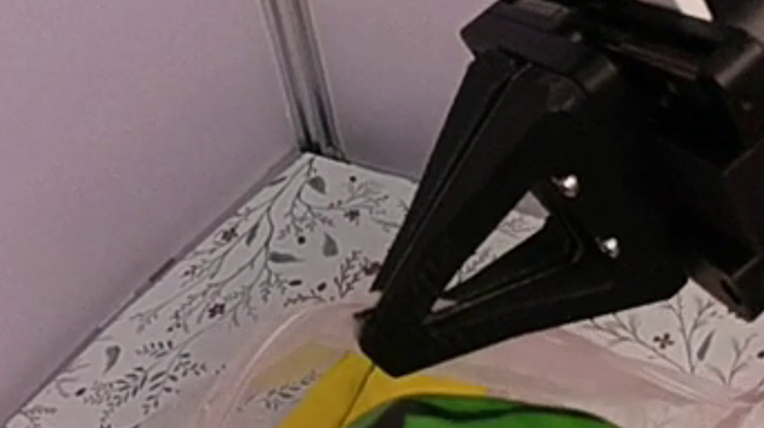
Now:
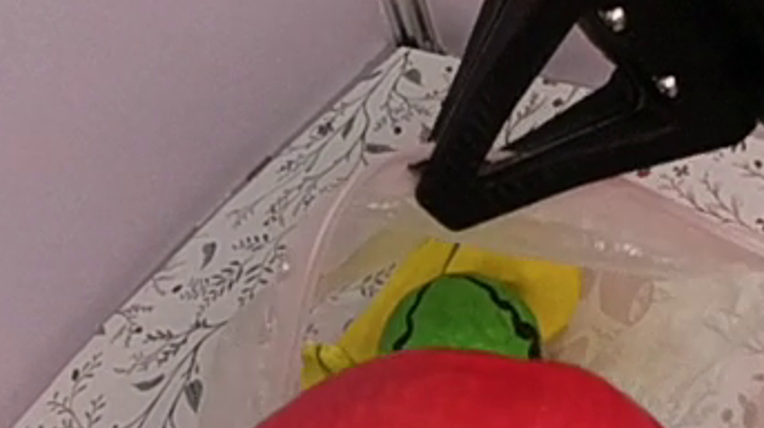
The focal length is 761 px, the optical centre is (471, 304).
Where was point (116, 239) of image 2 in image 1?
[20, 337]
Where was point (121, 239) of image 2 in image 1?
[25, 338]
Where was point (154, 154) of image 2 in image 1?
[61, 253]
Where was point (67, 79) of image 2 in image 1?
out of view
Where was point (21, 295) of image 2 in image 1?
out of view
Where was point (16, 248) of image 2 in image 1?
out of view
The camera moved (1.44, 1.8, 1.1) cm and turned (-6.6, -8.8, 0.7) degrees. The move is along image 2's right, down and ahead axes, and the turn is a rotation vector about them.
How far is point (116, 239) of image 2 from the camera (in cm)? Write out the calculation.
In image 1: (20, 337)
Lens distortion: too large to triangulate
Depth by eye ~ 55.7 cm
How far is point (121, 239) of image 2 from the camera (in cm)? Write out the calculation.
In image 1: (25, 338)
Lens distortion: too large to triangulate
Depth by eye ~ 56.1 cm
